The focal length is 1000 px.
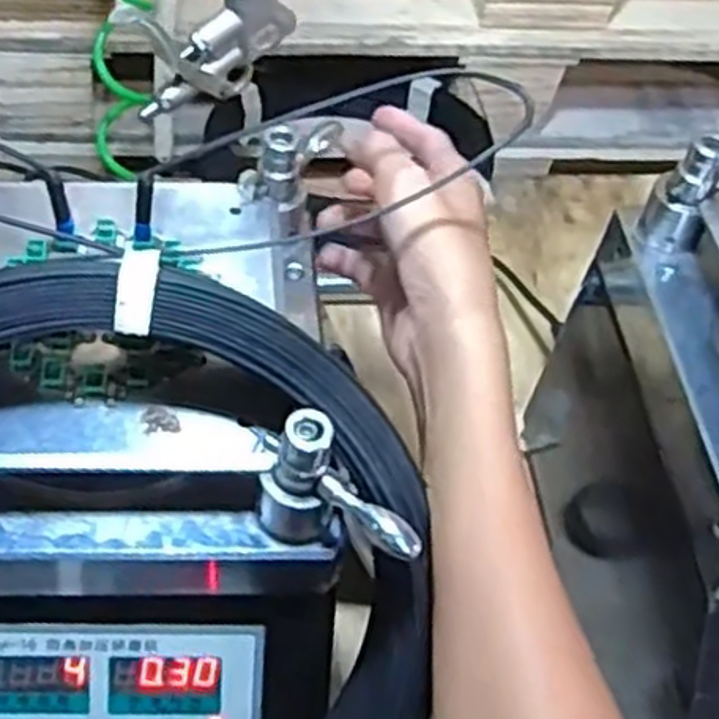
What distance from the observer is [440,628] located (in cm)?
40.5

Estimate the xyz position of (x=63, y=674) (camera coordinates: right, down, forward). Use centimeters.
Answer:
(-13.9, 14.7, 45.9)

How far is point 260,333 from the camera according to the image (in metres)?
0.396

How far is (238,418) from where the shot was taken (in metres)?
0.426

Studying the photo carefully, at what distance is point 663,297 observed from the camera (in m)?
0.558

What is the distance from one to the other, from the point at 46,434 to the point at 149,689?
0.141 m

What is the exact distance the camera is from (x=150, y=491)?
44.1 cm

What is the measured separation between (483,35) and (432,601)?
671 mm

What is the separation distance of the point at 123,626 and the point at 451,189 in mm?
253

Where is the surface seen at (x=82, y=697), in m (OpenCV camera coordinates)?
(-0.131, 0.160, 0.464)

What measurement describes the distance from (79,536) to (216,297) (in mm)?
123

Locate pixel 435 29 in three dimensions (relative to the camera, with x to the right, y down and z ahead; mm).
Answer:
(68, -308, 942)

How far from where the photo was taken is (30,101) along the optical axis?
923 mm

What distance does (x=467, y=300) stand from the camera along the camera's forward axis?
44.3 cm

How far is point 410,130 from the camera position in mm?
547

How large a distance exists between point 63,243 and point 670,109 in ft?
2.648

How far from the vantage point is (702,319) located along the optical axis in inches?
21.59
